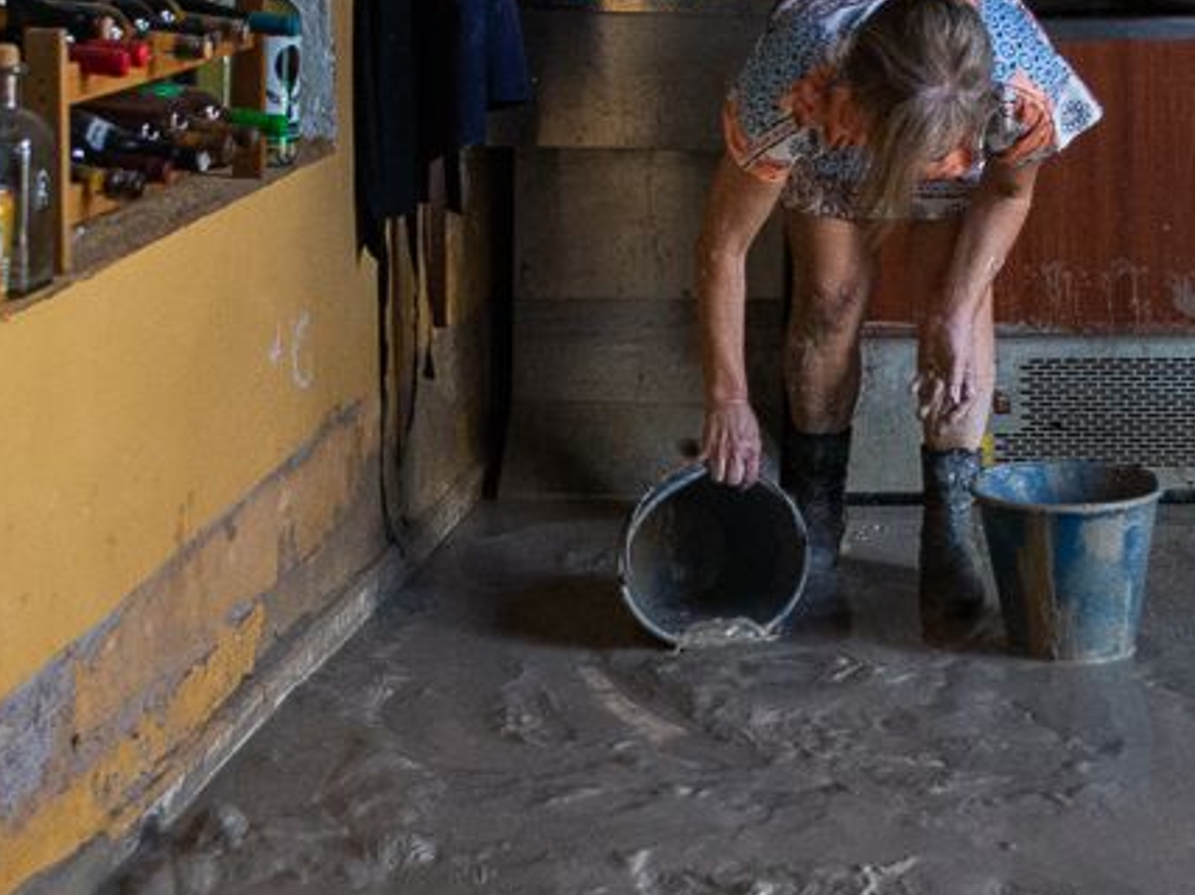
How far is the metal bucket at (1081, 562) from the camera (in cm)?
423.8
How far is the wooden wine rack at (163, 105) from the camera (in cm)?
358.6
